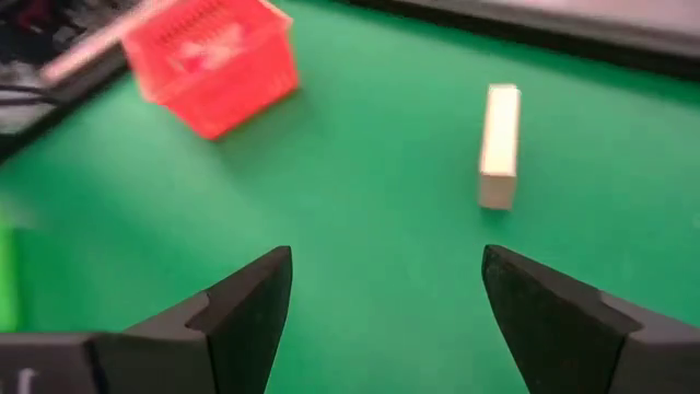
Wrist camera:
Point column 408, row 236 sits 0.188 meters from the camera.
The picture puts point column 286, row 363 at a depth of 0.168 meters.
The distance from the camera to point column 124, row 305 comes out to 0.215 meters.
